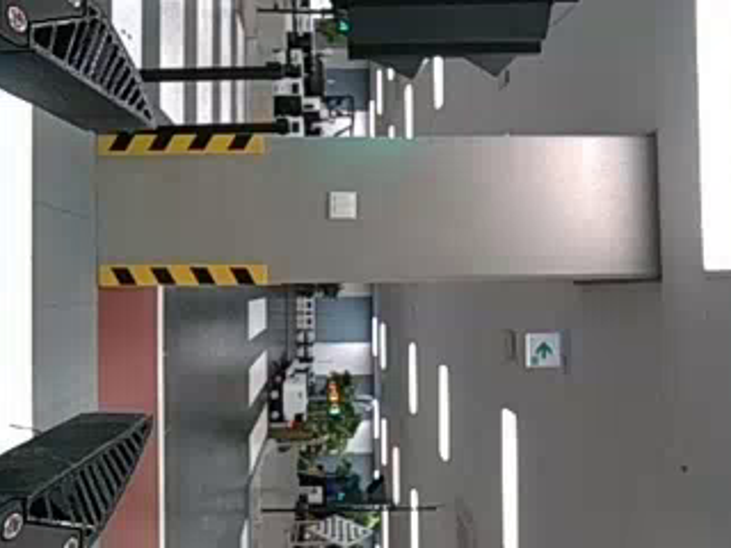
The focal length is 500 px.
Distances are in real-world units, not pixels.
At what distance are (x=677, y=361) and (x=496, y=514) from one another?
10.216ft

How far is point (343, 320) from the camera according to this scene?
31.767ft

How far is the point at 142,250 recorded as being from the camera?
226.7 centimetres

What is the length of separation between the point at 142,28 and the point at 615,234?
2883 millimetres

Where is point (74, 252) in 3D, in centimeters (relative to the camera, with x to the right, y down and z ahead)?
(-125.5, -9.3, 204.7)

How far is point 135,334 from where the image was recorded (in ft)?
9.433

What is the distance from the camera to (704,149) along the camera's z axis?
2.158 m

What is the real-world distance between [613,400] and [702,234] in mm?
1121

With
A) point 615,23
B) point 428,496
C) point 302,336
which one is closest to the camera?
point 615,23

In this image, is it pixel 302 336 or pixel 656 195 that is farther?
pixel 302 336

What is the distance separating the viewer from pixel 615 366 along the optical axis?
2.838m

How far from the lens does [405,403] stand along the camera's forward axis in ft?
29.248

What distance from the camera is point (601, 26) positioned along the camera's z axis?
293.0 centimetres

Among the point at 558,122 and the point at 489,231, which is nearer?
the point at 489,231

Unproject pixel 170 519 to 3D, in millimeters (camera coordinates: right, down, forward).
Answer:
(-1360, 1713, 3347)

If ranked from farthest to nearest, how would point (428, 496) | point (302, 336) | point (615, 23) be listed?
point (302, 336) → point (428, 496) → point (615, 23)

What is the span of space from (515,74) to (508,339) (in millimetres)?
2247

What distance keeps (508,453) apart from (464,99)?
147.49 inches

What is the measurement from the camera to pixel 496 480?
4.799 meters

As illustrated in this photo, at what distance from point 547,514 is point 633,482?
1254 millimetres

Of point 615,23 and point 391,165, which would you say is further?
point 615,23

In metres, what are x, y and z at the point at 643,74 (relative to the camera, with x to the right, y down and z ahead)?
(1.400, -1.014, 2.565)

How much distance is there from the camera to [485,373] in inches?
201.53
